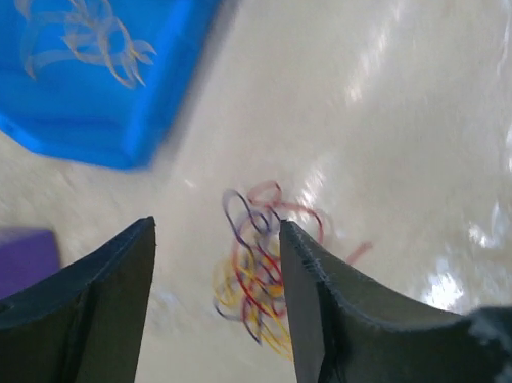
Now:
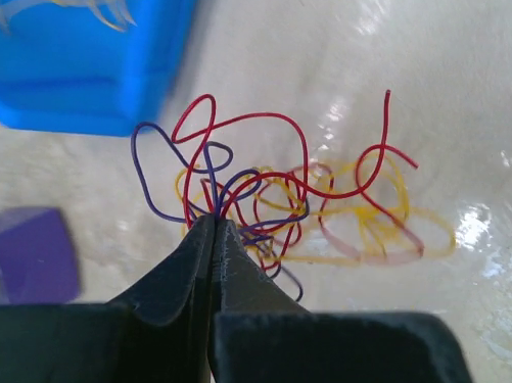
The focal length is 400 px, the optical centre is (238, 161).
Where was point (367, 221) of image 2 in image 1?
hidden
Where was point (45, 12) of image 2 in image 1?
[68, 64]
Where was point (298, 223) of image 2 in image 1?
moved
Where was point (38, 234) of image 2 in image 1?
[31, 251]
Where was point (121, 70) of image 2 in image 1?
[125, 118]
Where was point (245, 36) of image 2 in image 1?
[229, 103]
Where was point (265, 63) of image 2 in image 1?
[242, 126]
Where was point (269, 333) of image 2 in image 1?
on the gripper
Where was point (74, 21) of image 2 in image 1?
[91, 75]
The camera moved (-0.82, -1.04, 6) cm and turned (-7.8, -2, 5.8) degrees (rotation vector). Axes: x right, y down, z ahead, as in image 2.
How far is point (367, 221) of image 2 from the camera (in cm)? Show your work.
In image 1: hidden, so can't triangulate
Estimated depth ≈ 25.4 cm
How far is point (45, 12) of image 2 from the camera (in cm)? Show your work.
In image 1: (68, 64)
Lens distortion: small
Corrected for the turn = (68, 64) rotated by (7.8, 2, -5.8) degrees = (66, 24)
Parallax in x = 66 - 45 = 21 px
Pixels from centre = 66 - 238 = -172 px
Depth = (focal length × move right - pixels from centre × move ahead) / parallax = (400 × (-0.82) - (-172) × 6) / 21 = (-328 - (-1032)) / 21 = 704 / 21 = 33.5 cm
